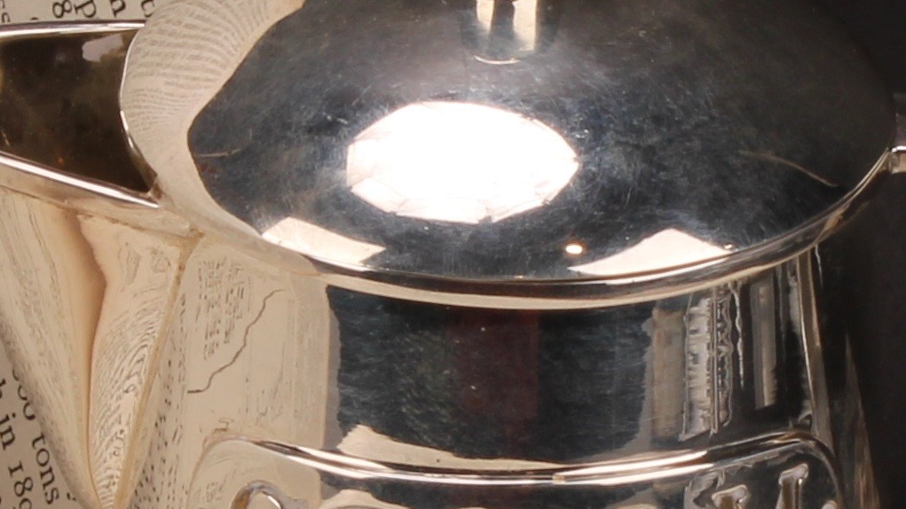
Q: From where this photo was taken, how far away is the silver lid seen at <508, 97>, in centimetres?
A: ~27.5 centimetres.
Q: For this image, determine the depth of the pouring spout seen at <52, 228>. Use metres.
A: ~0.293 metres.
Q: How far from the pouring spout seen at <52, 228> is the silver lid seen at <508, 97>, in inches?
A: ~1.5 inches.
